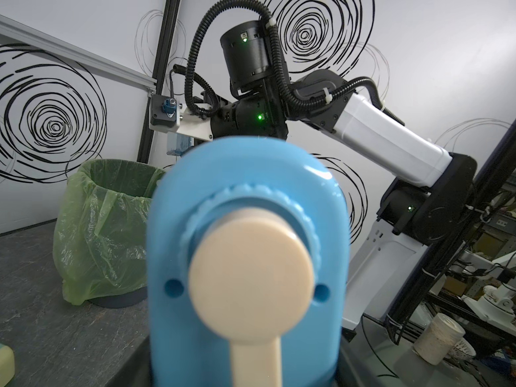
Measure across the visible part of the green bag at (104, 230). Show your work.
Physical span ≈ 26.7 cm
Edges: (93, 297), (116, 159)
Apparent span = √((116 - 93)² + (297 - 159)²) = 140 px
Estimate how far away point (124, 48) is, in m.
0.66
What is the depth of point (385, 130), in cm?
31.2
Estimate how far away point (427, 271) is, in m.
0.64
